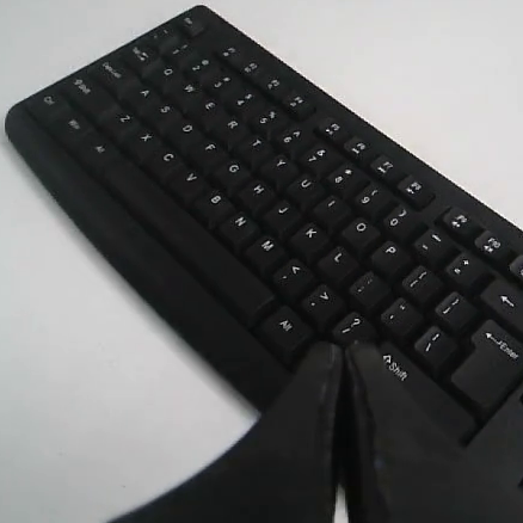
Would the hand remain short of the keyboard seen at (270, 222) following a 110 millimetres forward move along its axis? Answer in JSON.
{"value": true}
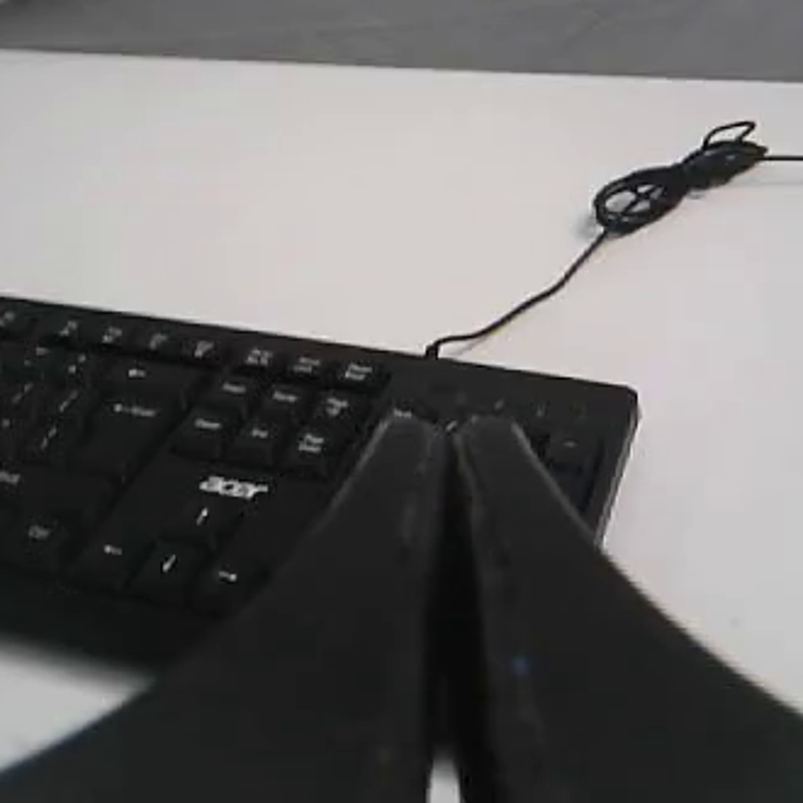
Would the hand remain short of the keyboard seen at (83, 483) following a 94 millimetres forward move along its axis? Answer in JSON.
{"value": true}
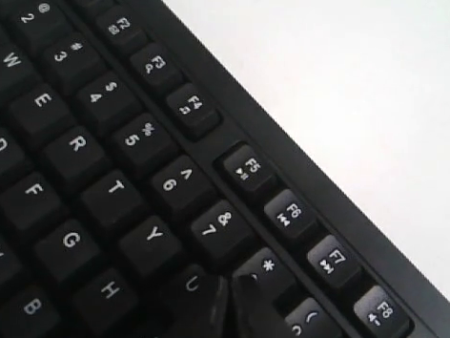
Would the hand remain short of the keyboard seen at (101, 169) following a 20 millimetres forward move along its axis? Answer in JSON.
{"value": true}
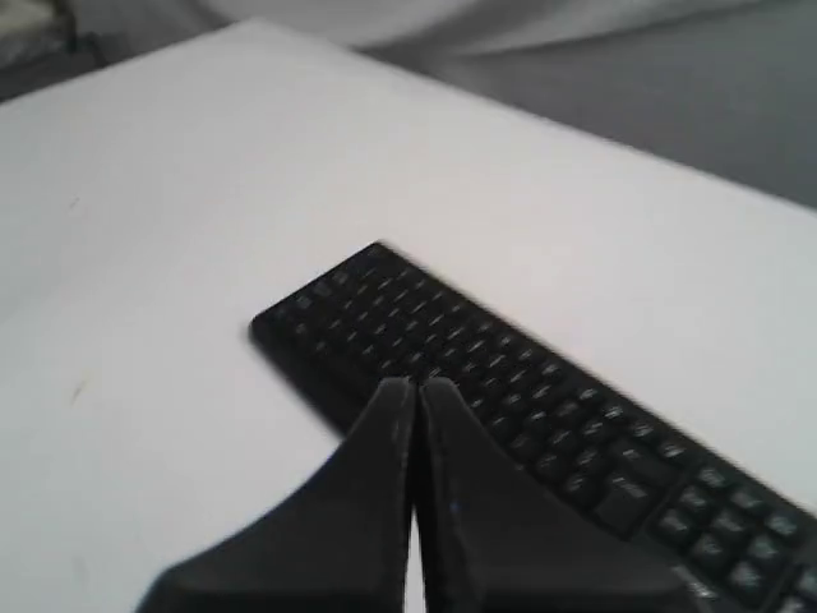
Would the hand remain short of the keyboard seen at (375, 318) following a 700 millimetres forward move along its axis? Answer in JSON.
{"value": false}
